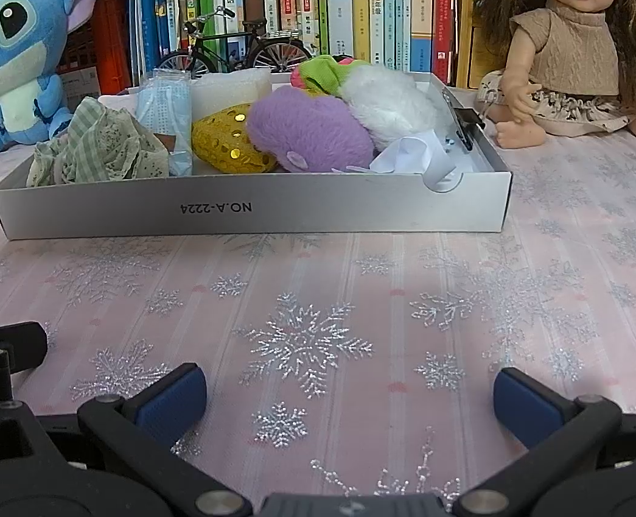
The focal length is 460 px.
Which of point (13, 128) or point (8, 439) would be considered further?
point (13, 128)

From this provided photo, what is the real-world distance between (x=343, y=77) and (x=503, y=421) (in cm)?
26.4

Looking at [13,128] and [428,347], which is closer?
[428,347]

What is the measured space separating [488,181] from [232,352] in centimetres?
14.3

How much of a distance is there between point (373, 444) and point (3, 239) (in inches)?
10.32

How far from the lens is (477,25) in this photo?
0.403 metres

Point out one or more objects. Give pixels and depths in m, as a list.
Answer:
- purple plush (307,131): 0.247 m
- snowflake tabletop (603,302): 0.180 m

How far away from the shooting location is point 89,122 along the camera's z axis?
232 millimetres

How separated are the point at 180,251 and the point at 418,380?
134 mm

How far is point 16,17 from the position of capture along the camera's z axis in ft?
0.999

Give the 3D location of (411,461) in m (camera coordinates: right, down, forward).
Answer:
(0.028, 0.064, 0.130)

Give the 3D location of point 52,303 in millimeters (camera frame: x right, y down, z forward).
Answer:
(-133, 22, 197)

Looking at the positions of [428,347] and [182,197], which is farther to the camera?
[182,197]

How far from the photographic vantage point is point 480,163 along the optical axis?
25.3 cm

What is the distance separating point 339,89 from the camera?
0.299 m

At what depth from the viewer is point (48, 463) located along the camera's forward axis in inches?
2.52

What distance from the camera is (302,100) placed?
26.0cm

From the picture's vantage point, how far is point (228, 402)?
0.152 metres
